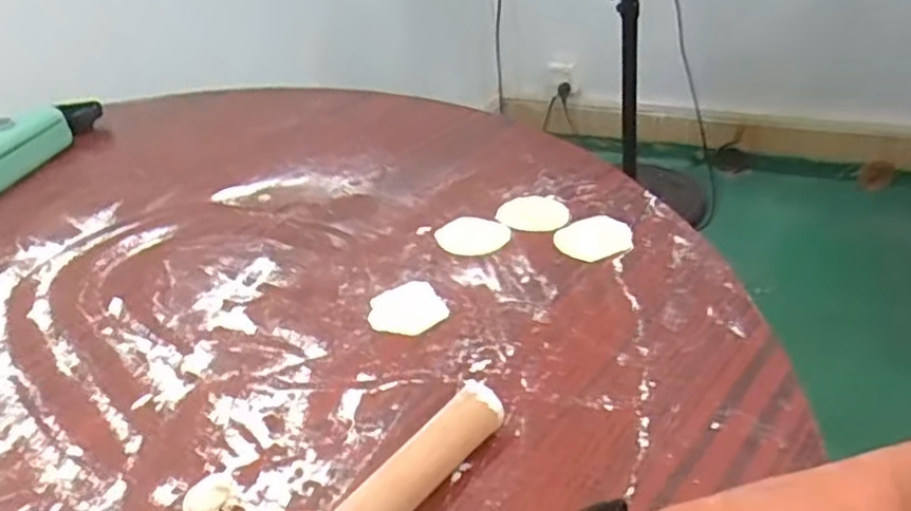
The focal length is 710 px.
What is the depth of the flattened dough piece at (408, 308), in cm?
50.5
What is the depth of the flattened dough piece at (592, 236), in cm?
56.8
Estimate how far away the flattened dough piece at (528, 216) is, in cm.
60.3
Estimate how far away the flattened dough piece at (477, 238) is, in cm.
58.4
